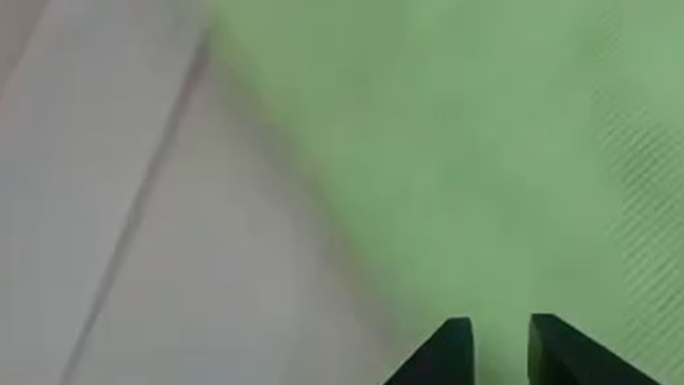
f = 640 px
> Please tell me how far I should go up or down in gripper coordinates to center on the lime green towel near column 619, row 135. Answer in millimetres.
For the arm to point straight at the lime green towel near column 619, row 135, its up/down shift in the gripper's own frame is 26 mm up.
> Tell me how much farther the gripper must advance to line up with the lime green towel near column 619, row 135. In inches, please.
About 1.9 in along the axis.
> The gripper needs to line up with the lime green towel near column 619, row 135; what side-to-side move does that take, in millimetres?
Roughly 31 mm right for the lime green towel near column 619, row 135.
